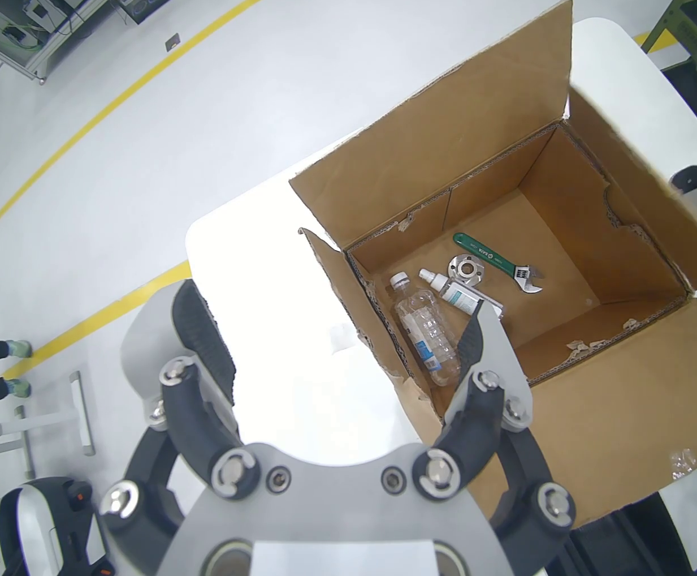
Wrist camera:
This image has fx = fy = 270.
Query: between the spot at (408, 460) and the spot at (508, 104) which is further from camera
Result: The spot at (508, 104).
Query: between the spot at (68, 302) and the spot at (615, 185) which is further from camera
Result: The spot at (68, 302).
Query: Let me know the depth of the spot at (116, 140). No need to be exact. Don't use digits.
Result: One hundred sixty-three centimetres.
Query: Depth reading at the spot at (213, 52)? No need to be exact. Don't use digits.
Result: One hundred fifty-three centimetres.
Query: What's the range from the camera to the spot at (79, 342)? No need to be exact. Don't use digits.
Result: One hundred forty-seven centimetres.
